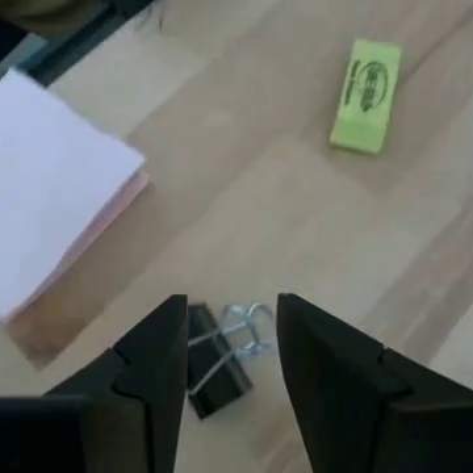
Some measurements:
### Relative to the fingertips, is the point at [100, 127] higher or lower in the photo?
Higher

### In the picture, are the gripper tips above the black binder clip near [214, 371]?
Yes

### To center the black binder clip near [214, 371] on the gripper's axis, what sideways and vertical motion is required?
Left 0.2 cm and down 3.9 cm

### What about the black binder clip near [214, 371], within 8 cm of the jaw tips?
Yes

